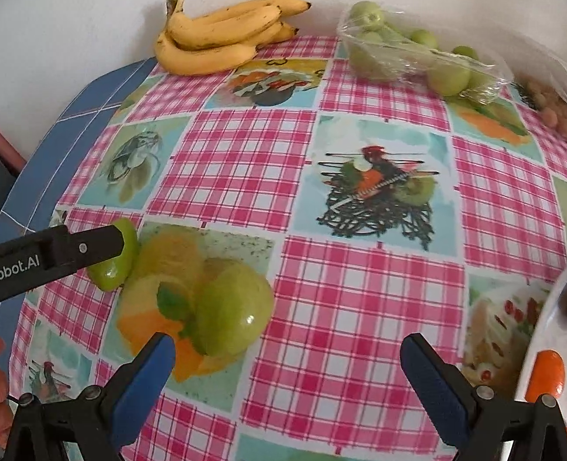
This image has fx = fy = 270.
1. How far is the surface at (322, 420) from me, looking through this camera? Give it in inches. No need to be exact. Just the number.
5
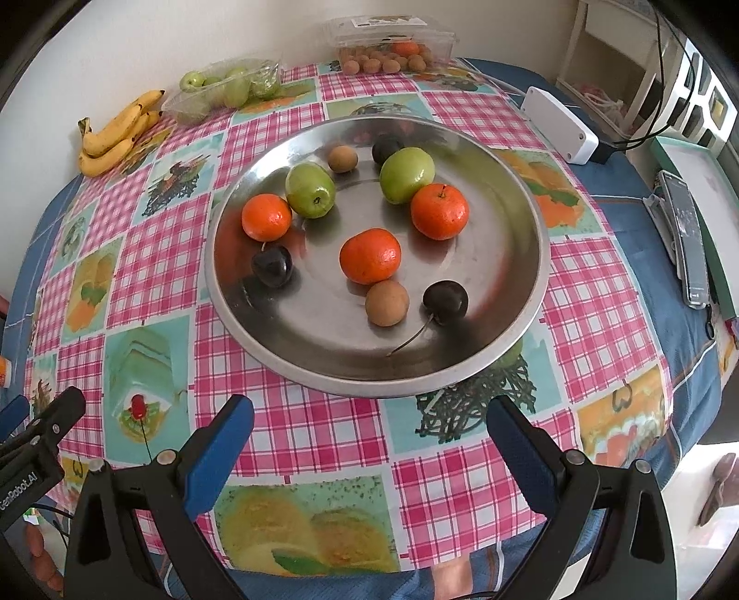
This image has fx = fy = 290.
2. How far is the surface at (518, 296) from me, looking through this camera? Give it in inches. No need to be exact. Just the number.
6
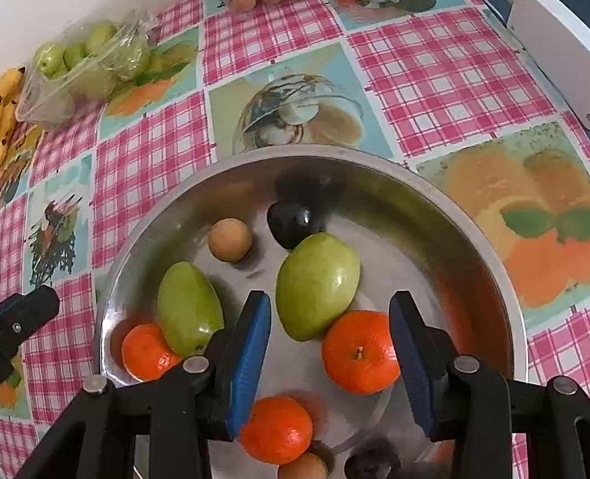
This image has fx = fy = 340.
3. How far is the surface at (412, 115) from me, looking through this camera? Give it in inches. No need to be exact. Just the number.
8
